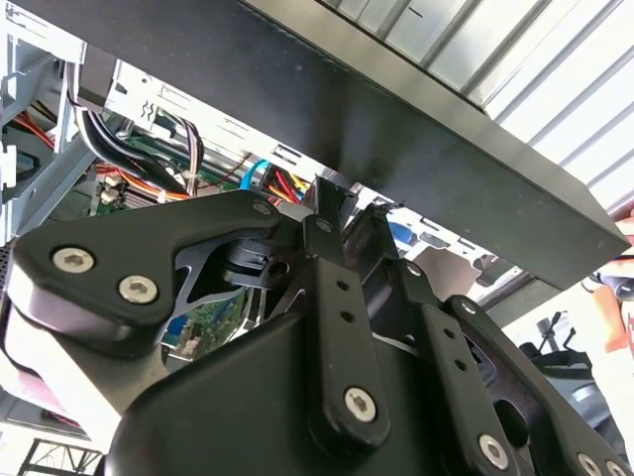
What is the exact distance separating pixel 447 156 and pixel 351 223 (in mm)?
47

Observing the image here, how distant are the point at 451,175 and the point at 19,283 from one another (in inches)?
5.33

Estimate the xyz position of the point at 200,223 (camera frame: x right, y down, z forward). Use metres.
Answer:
(-0.027, -0.003, 0.093)

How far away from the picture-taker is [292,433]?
0.061 meters

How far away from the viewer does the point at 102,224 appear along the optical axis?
78mm

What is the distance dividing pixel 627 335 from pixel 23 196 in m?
0.850

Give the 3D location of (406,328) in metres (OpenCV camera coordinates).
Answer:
(0.024, 0.024, 0.103)

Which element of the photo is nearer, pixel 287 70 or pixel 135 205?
pixel 287 70

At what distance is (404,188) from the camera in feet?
0.507

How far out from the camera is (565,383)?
3.621 feet

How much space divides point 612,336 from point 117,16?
0.862 m

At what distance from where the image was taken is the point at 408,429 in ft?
0.236

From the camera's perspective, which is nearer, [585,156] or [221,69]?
[221,69]

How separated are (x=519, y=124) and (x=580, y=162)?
0.074m

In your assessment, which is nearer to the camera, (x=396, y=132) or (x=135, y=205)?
(x=396, y=132)

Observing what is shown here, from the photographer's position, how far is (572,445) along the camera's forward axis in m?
0.083

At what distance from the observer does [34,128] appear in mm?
272

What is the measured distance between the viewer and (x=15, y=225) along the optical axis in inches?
8.15

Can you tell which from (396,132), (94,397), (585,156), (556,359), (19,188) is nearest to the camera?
(94,397)

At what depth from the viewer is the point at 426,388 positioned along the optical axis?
0.082 m

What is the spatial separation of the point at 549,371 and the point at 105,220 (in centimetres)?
141.1

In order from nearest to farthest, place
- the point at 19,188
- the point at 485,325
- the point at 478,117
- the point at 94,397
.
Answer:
the point at 94,397
the point at 485,325
the point at 478,117
the point at 19,188

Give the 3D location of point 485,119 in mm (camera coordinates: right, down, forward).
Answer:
(77, -52, 175)
